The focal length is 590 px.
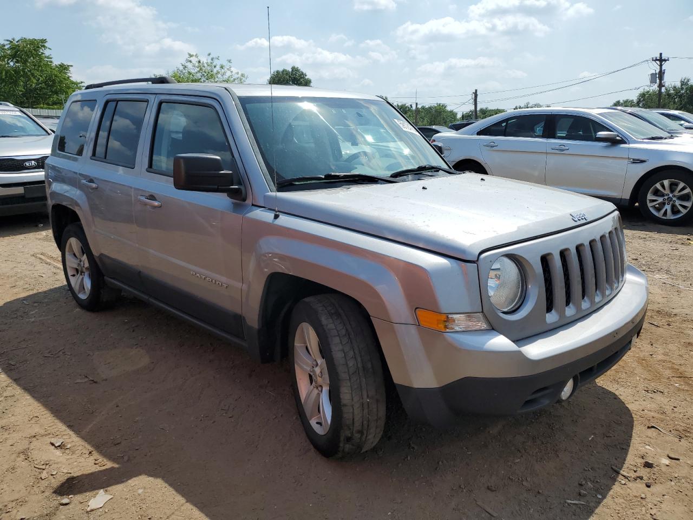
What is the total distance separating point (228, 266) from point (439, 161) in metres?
1.75

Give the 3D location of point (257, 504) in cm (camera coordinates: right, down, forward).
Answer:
(-41, 112, 270)

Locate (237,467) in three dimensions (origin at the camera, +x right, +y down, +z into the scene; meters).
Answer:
(-0.55, 1.05, 2.97)

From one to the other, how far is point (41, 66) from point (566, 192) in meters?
60.0

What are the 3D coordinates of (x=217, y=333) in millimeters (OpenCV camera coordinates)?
(-780, 445, 3564)

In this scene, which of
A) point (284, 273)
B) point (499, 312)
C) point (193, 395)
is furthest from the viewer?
point (193, 395)

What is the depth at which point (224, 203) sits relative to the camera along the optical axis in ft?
11.0

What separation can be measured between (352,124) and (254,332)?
1.51m

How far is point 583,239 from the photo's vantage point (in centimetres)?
283

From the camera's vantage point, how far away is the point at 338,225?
111 inches

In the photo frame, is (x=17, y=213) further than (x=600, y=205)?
Yes

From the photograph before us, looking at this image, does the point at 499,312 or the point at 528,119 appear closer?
the point at 499,312

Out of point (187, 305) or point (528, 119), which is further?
point (528, 119)

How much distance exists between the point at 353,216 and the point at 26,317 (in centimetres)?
379

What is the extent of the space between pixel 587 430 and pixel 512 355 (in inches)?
46.2

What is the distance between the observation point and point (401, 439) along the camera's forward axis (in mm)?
3164

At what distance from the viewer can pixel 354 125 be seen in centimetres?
383

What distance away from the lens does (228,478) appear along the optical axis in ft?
9.45

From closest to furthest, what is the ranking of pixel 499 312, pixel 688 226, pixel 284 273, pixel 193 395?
pixel 499 312
pixel 284 273
pixel 193 395
pixel 688 226

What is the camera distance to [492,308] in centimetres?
241

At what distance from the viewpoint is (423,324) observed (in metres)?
2.40

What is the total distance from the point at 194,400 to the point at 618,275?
2587 millimetres

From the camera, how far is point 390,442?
3.14 metres
